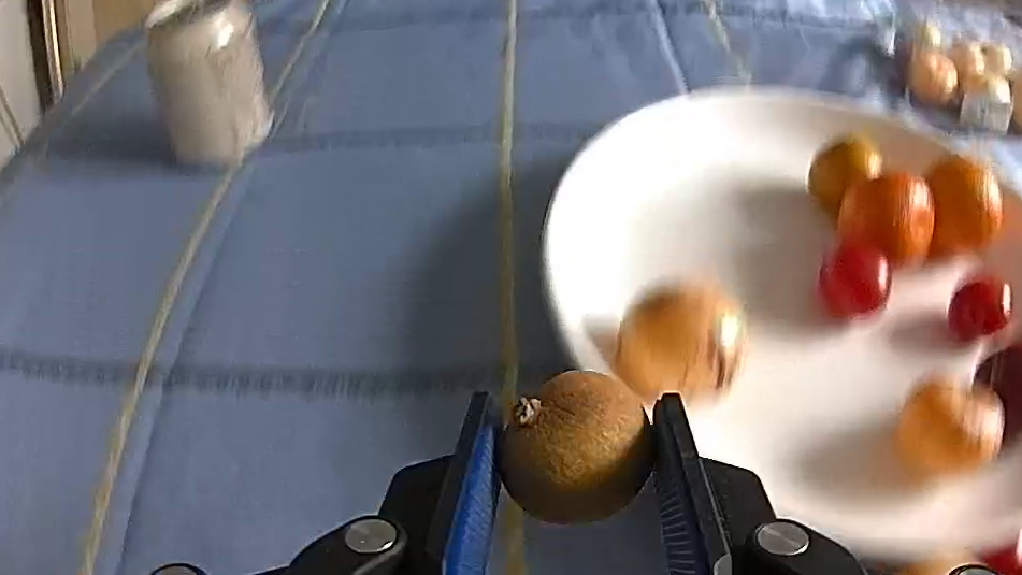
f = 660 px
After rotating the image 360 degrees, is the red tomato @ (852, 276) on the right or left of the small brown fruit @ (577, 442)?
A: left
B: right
B

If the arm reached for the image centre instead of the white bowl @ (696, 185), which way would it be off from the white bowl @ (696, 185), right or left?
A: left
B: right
A

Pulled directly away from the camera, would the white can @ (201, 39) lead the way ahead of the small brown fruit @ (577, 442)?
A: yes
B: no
A

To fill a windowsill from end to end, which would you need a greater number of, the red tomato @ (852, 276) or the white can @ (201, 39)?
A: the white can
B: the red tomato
B

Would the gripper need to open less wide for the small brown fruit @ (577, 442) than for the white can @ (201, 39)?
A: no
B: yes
B

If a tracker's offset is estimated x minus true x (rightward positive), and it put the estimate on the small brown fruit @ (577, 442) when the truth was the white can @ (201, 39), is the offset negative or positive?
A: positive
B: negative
A

